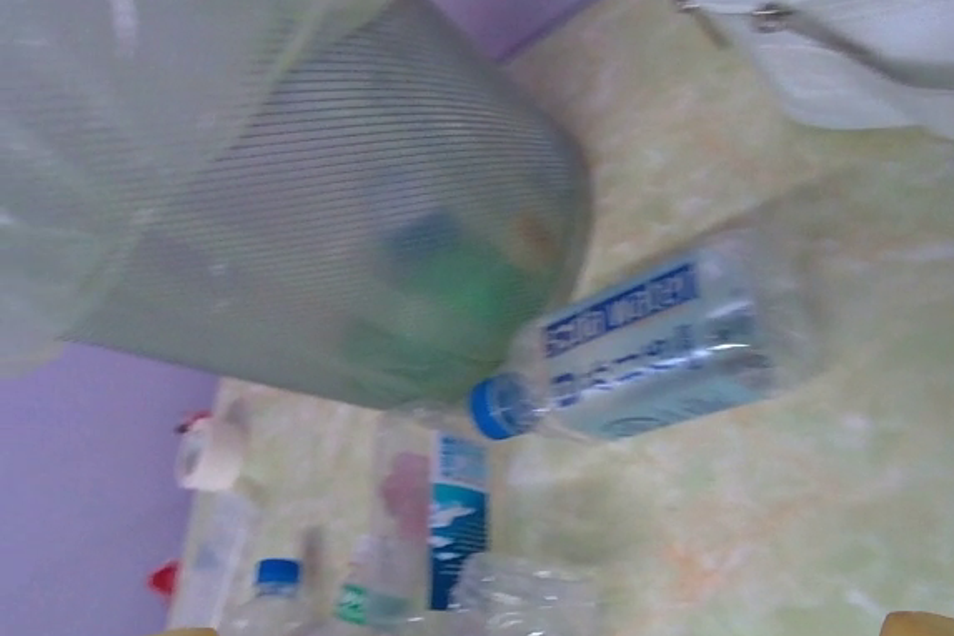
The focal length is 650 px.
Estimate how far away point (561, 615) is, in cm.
26.6
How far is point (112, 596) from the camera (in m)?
0.670
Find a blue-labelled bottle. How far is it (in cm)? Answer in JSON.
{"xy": [705, 335], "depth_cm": 23.0}
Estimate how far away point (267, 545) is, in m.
0.536
